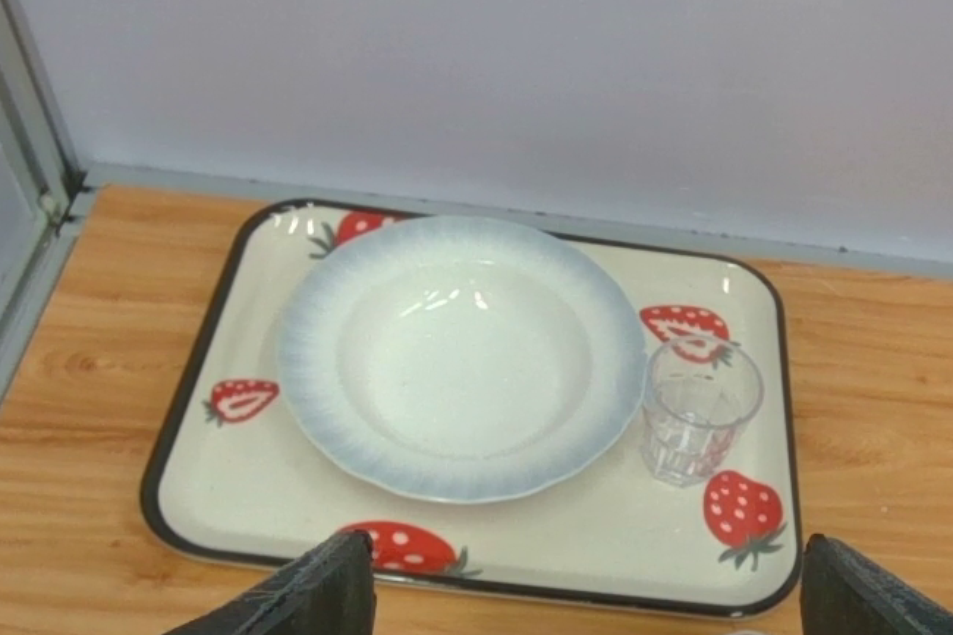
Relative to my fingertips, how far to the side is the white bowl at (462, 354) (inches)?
left 3.1 in

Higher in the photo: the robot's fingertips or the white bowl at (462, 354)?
the white bowl at (462, 354)

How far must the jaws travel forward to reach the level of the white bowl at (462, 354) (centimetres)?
32.6 cm

